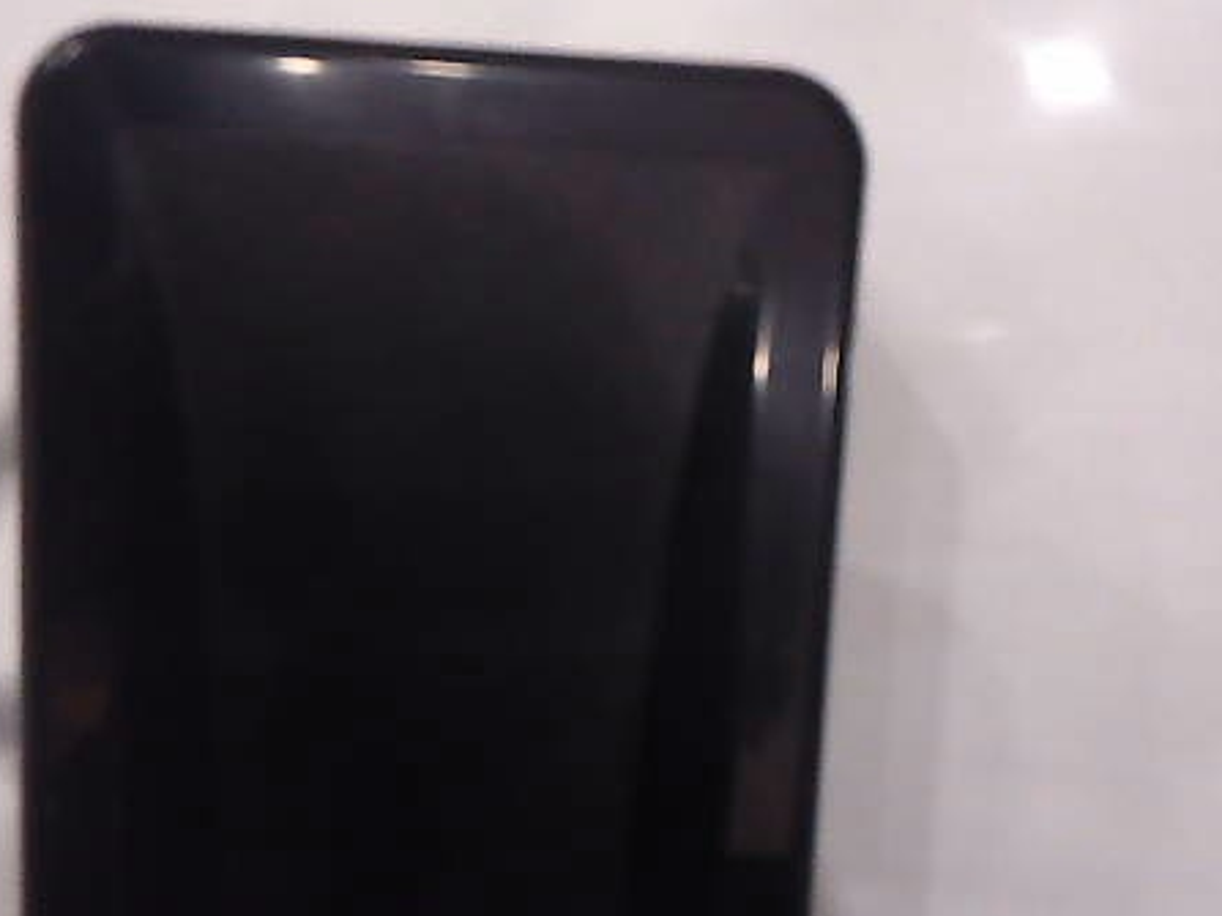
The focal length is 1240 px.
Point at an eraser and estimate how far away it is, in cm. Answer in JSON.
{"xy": [436, 649], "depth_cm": 7.0}
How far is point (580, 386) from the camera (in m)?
0.068
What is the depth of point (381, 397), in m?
0.068
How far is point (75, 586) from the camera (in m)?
0.067
